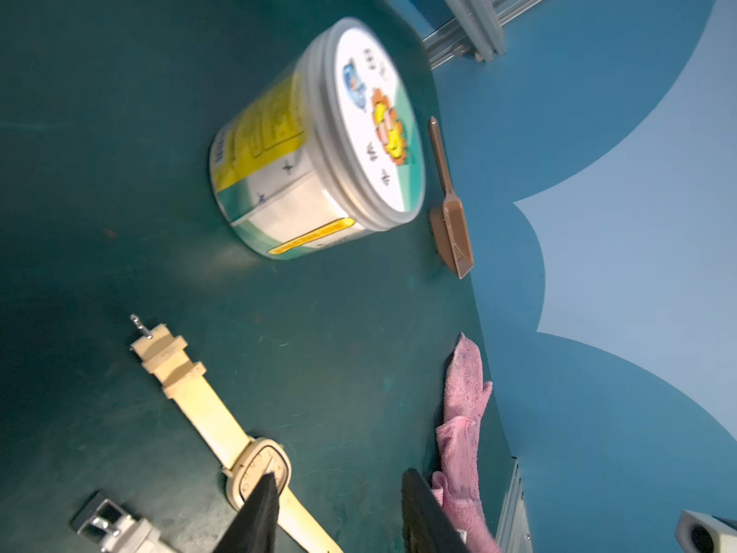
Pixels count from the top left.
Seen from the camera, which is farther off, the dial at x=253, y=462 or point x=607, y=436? point x=607, y=436
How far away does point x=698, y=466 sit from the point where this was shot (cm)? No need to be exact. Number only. 48
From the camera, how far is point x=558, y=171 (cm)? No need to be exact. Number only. 51
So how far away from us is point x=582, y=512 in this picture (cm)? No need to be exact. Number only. 58
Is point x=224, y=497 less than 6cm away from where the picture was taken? No.
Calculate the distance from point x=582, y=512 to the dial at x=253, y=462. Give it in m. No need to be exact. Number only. 0.70
